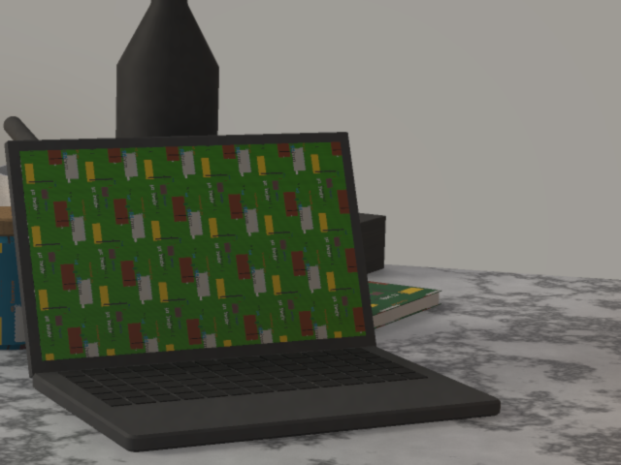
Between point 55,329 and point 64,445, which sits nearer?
point 64,445

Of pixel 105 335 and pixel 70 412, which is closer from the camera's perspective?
pixel 70 412

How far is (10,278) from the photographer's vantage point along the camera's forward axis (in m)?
1.663

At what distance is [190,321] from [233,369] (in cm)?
6.0

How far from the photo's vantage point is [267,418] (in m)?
1.431

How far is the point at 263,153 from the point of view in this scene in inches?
65.76

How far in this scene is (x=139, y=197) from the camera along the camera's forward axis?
1614 mm

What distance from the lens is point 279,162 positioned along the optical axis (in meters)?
1.676

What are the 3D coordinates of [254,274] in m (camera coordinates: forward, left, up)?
(1.645, 0.045, -0.034)

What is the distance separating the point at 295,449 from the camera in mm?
1400

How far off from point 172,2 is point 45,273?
0.283 meters

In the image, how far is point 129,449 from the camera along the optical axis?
137.8cm

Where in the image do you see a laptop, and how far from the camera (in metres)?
(208, 292), 1.624 metres

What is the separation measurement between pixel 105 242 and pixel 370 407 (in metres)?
0.266

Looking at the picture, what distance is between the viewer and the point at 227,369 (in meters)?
1.576

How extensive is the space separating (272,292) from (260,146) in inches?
4.80

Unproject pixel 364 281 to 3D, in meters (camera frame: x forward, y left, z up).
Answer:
(1.689, -0.045, -0.041)

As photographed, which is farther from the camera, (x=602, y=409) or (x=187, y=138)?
(x=187, y=138)
